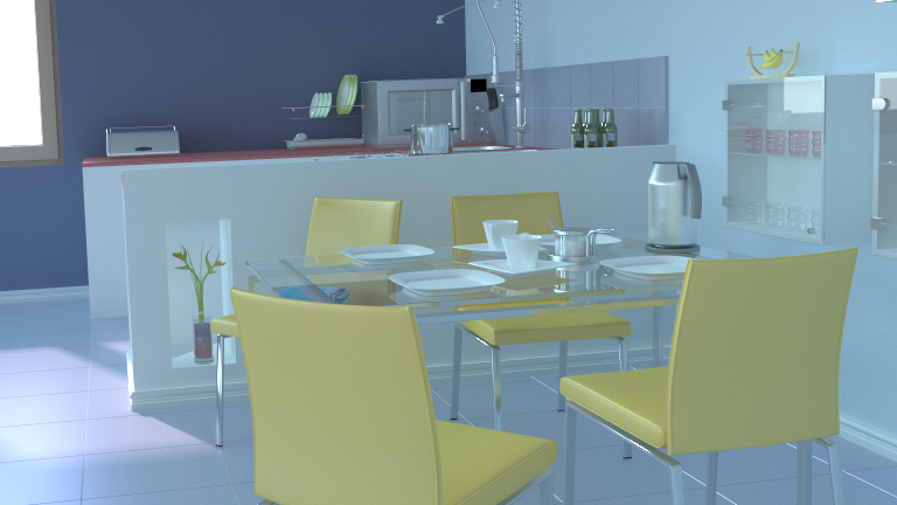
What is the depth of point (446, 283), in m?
2.214
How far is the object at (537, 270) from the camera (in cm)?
239.2
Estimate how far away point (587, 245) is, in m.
2.472
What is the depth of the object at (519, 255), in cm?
237.7
